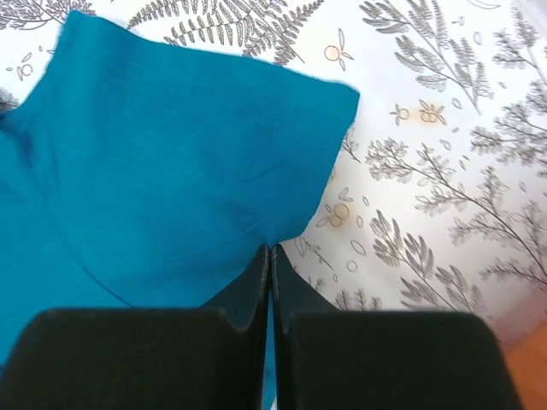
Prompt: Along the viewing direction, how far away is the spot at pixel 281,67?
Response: Roughly 182 mm.

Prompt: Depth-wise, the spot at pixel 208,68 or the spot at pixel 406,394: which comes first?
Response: The spot at pixel 406,394.

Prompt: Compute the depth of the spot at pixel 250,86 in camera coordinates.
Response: Roughly 181 mm.

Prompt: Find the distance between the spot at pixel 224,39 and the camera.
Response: Roughly 183 mm.

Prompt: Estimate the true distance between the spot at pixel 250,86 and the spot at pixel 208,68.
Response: Roughly 25 mm.

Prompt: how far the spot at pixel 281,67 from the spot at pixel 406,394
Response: Roughly 180 mm.

